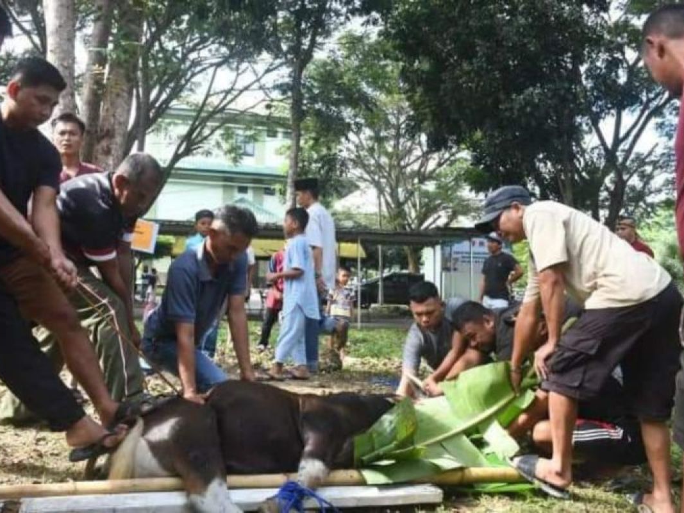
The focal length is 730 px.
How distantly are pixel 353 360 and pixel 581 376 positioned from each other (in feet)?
21.2

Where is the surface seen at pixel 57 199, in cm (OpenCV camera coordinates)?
(-169, -34, 431)

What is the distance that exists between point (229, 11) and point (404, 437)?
36.3 ft

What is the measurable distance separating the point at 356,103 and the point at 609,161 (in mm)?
5771

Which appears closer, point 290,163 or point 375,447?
point 375,447

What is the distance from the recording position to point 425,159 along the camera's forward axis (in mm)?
29331

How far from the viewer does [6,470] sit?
3.84m

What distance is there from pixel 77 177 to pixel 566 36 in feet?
37.5

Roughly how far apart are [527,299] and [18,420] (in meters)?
3.36

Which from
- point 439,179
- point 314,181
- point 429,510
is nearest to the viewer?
point 429,510

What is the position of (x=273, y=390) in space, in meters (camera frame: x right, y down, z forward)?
(-0.36, 0.71, 3.85)

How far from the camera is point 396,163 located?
95.5ft

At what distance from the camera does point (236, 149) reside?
862 inches

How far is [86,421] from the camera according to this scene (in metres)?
3.55

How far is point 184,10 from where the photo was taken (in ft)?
42.2

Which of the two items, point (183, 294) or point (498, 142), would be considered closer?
point (183, 294)

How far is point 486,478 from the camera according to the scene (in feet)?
12.4

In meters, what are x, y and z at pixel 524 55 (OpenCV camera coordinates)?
(3.42, -3.77, 13.75)

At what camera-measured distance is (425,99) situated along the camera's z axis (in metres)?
15.8

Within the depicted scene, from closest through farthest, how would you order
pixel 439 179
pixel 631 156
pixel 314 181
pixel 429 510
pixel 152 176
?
1. pixel 429 510
2. pixel 152 176
3. pixel 314 181
4. pixel 631 156
5. pixel 439 179

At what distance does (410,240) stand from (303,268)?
1419 centimetres

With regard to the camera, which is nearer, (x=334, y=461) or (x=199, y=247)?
(x=334, y=461)

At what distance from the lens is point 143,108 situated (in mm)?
15333
